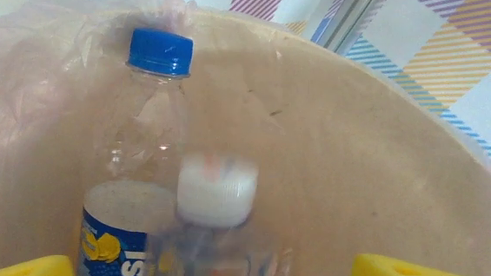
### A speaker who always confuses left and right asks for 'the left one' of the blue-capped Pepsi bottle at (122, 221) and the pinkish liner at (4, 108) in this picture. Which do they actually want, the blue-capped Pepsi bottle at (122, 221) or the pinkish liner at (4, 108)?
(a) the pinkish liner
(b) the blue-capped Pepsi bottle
b

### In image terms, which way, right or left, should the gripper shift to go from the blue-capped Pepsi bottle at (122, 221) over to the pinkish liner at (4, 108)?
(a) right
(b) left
b

